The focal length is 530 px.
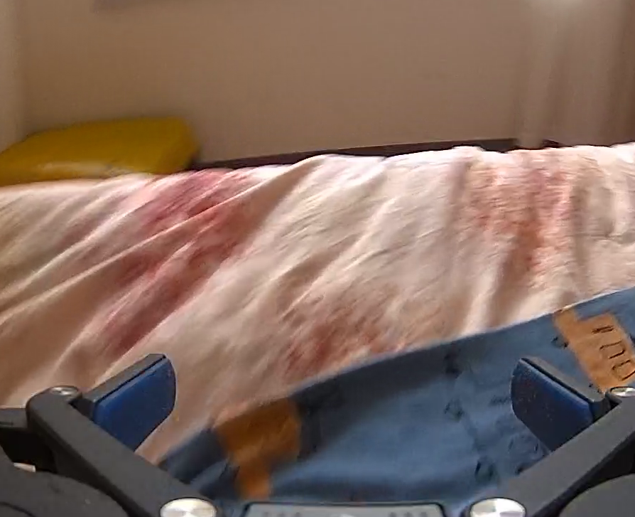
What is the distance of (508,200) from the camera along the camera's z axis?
0.419m

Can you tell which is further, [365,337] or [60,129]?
[60,129]

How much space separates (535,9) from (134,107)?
50.20 inches

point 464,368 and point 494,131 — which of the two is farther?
point 494,131

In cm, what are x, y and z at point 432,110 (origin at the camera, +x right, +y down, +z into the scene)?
(36.2, -46.8, 160.9)

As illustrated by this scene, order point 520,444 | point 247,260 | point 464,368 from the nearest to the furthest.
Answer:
1. point 520,444
2. point 464,368
3. point 247,260

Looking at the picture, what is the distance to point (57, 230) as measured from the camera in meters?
0.401

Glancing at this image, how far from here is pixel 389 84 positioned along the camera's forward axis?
155.2 cm

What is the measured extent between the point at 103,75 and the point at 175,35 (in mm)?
260

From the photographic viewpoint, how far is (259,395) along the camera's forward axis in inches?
12.45

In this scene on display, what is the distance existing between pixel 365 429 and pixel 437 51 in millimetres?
1438

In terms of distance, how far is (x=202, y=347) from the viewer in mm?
332

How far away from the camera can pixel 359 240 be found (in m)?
0.394

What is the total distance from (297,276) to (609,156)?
33.7 cm

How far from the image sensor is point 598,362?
11.87 inches

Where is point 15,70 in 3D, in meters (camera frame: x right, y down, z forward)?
(-0.949, -0.566, 1.377)

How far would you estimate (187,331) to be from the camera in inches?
13.37

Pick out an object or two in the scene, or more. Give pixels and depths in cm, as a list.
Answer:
- yellow cushion (87,155): 129.3 cm
- pink floral bedspread (197,265): 37.4 cm
